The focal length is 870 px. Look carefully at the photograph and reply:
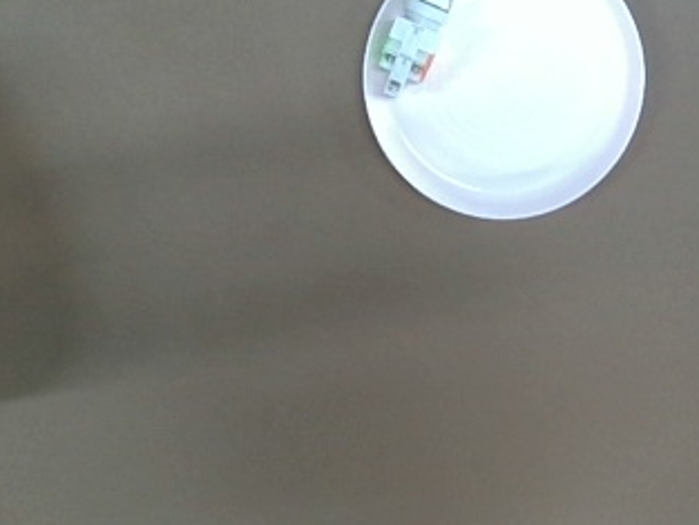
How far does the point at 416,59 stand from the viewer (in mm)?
543

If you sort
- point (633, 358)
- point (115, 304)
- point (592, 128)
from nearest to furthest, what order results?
point (592, 128), point (633, 358), point (115, 304)

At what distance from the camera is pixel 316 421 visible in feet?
2.164

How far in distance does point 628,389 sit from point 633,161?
0.559 ft

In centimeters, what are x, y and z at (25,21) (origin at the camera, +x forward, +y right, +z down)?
(60.8, -21.0, -16.0)

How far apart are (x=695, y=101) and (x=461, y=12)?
0.169m

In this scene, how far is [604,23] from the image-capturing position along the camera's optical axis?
54.4cm

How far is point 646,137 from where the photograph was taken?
1.856ft

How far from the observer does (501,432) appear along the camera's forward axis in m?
0.641

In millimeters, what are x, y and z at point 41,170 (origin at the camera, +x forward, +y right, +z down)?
(636, -208, -63)

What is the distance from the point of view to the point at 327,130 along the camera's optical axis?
59.8cm

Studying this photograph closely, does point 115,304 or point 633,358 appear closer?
point 633,358

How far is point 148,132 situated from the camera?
0.617 meters

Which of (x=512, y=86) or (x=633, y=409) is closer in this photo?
(x=512, y=86)

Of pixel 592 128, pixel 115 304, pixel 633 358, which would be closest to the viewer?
pixel 592 128

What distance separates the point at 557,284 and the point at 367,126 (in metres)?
0.173

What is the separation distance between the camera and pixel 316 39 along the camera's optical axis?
1.911ft

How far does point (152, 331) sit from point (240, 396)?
0.256 feet

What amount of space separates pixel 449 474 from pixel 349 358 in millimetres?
119

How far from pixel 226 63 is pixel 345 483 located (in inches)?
12.60

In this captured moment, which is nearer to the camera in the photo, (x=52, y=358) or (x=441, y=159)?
(x=441, y=159)

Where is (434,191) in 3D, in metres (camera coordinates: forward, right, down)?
(0.588, 0.059, -0.049)

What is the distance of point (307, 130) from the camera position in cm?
60.1
